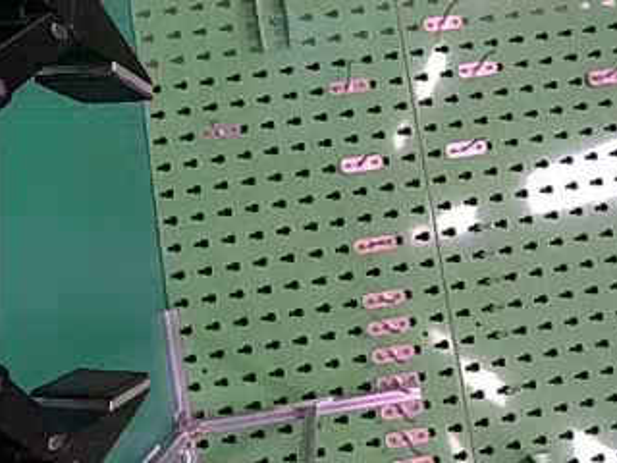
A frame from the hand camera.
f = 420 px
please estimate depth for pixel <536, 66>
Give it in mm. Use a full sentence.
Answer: From the look of it, pixel <536, 66> is 766 millimetres from the camera.
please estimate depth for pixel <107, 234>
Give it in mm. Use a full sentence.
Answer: From the look of it, pixel <107, 234> is 599 millimetres from the camera.
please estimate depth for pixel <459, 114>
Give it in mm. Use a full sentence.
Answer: From the look of it, pixel <459, 114> is 767 millimetres from the camera.
